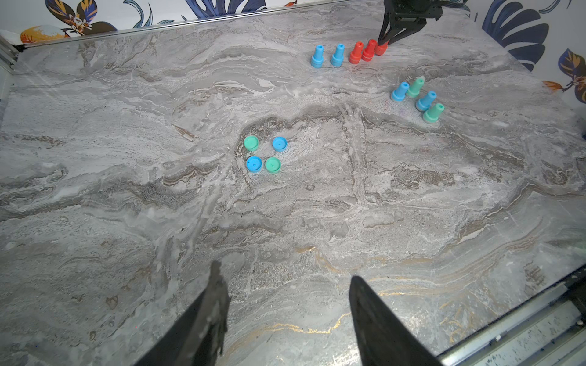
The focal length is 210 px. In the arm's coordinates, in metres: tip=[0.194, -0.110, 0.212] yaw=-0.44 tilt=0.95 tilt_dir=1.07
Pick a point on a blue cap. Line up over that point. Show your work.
Blue cap: at (279, 142)
Going straight down, the gripper lands at: (276, 286)
Error right in the picture ~ 0.001 m
Error up in the picture ~ 0.214 m
Picture right, in the arm's axes = (cos(yaw), sin(yaw)) = (cos(-0.44), sin(-0.44)) = (0.905, -0.426)
Picture up, in the arm's axes = (-sin(yaw), cos(yaw)) = (0.426, 0.905)
Move = error right * picture right + error up * picture up = 0.001 * (0.905, -0.426) + 0.214 * (0.426, 0.905) = (0.092, 0.193) m
New position = tip + move = (0.194, -0.110) + (0.092, 0.193) = (0.286, 0.083) m
Distance to move = sqrt(0.092**2 + 0.193**2) = 0.214 m
Already lined up (within 0.02 m)? 0.214 >= 0.02, so no
